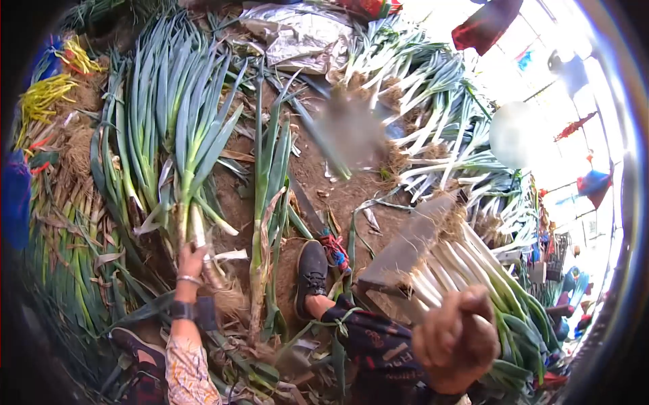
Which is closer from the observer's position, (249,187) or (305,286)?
(305,286)

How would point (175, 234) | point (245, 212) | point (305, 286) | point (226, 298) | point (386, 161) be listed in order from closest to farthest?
1. point (226, 298)
2. point (175, 234)
3. point (305, 286)
4. point (245, 212)
5. point (386, 161)

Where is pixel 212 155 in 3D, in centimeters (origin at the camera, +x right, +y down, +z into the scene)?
(-29.9, -11.6, 51.2)

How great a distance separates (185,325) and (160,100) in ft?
2.249

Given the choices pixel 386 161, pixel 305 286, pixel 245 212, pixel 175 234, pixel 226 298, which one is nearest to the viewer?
pixel 226 298

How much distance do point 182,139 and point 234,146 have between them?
19.1 cm

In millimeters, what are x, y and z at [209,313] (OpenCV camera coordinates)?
(-209, 220, 306)

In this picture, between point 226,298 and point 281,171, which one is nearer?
point 226,298

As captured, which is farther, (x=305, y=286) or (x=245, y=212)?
(x=245, y=212)

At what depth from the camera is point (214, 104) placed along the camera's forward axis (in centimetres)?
58.4

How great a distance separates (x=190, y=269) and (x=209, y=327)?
122 mm

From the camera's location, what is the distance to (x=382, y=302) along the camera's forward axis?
25.47 inches

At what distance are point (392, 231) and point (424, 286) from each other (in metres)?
0.404

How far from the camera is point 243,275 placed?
53.8cm

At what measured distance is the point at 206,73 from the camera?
0.617 metres

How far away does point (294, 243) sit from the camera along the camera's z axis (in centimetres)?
62.2

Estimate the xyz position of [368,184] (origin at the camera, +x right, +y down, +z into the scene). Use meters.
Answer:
(0.177, -0.045, 0.746)

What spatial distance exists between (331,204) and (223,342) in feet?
1.839

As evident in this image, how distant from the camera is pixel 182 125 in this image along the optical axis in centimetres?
50.2

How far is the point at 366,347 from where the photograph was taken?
28.0 centimetres

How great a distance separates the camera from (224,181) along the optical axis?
0.615m

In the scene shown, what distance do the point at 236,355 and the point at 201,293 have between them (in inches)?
9.90

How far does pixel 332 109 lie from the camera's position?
790mm
